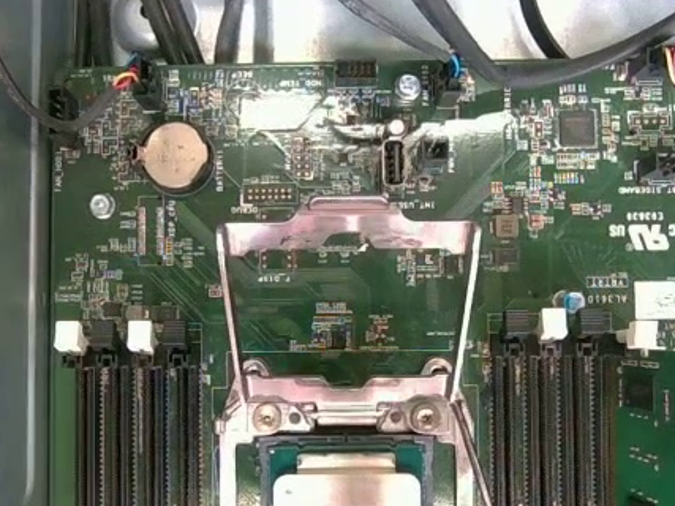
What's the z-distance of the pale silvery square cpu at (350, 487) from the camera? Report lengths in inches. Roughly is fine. approximately 7 in
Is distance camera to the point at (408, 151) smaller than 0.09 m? nope
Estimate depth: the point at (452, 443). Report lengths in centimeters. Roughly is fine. approximately 18 cm
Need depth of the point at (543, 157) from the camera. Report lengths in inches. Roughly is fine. approximately 8 in
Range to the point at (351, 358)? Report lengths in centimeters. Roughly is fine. approximately 19 cm
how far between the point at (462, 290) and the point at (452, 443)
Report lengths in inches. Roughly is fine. approximately 2 in
